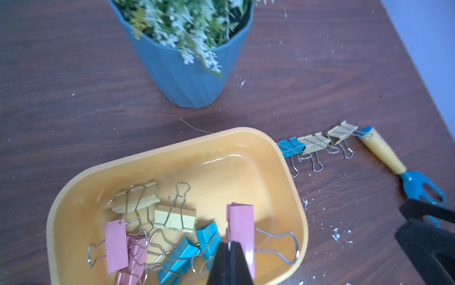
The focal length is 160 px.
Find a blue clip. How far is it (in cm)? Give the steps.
Position in the image: (207, 233)
Edge pixels: (199, 244), (220, 237)
Size in the image = sqrt((220 - 199)**2 + (244 - 237)**2) = 22 px
Physical size ~ 2.8 cm
Depth = focal length * physical size / size in the image = 160 * 2.8 / 22 = 20.4 cm
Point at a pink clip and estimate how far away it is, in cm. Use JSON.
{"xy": [114, 230], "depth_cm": 18.6}
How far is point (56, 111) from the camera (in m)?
0.220
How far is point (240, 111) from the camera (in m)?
0.274
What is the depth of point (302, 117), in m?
0.296
